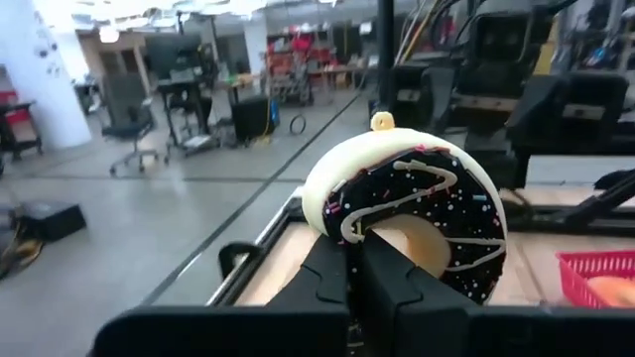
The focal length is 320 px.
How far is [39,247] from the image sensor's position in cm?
236.7

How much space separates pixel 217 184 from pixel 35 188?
2.173 metres

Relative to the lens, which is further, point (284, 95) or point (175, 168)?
point (284, 95)

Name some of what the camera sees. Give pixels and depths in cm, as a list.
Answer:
- chocolate-iced doughnut [407,223]: 10.0 cm

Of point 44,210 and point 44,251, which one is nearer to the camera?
point 44,251

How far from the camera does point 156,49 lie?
3604mm

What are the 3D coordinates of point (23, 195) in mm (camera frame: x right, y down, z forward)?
(-3148, 152, 3371)

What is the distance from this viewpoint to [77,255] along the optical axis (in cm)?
224.2

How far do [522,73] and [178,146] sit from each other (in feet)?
14.363

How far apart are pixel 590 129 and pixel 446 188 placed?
0.246m

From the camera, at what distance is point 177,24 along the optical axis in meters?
4.753

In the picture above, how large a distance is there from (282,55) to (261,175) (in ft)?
8.677

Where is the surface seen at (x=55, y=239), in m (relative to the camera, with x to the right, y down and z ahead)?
(-2.027, 0.443, 2.428)

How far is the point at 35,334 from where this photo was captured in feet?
5.244

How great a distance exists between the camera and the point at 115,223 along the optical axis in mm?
2637

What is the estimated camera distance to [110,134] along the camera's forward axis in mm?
3623

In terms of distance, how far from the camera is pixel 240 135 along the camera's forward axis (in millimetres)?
4218

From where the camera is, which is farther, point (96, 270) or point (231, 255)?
point (96, 270)
